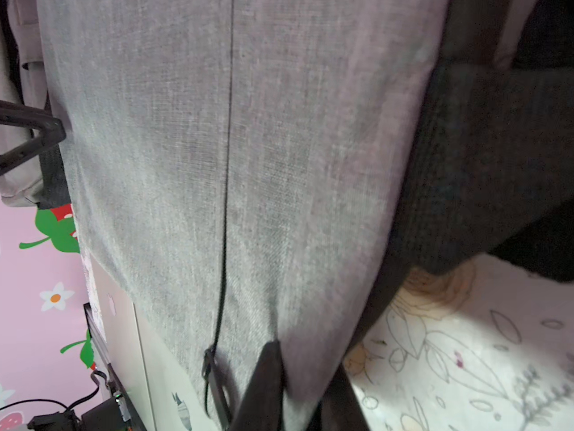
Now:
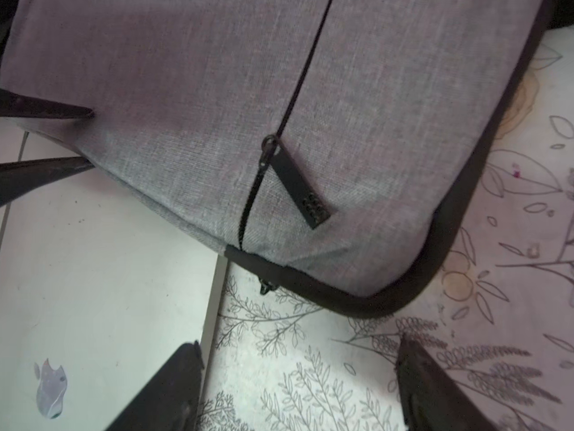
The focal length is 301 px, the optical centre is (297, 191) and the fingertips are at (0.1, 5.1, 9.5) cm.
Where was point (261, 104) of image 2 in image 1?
[205, 305]
